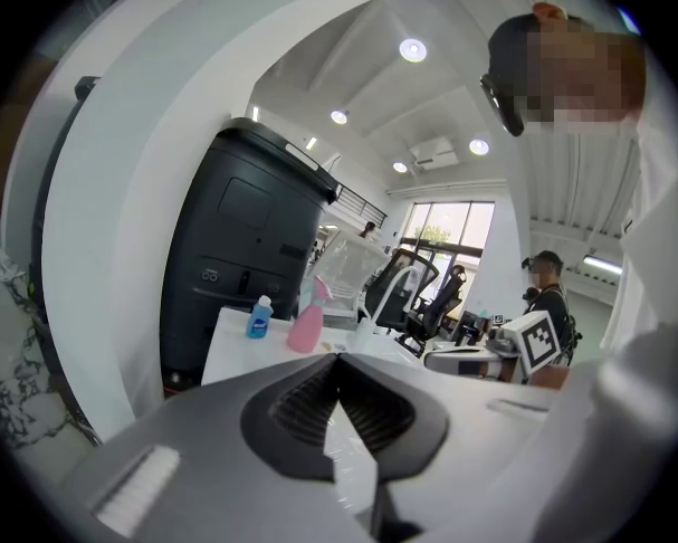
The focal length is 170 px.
(1) Estimate the distance that separates the spot at pixel (200, 298) and the spot at pixel (251, 130). Use millimetres. Digits only.
Solution: 522
(2) Straight-line distance, the spot at pixel (248, 189) to the spot at pixel (325, 339), in millimetres? Digits only.
Solution: 534
(3) How far away from the viewer does the spot at pixel (325, 339) sit, in millimetres? Digits only.
Solution: 525
(4) Tell me how far into the scene the spot at pixel (450, 228) sits, measured from the camera. Use millimetres. Digits only.
Solution: 4813
(5) Let me know the depth of the spot at pixel (200, 298). Use millimetres. Digits only.
Solution: 441
(6) If you measured from the camera, would the spot at pixel (352, 325) or the spot at pixel (251, 130) be closer?
Solution: spot at pixel (251, 130)
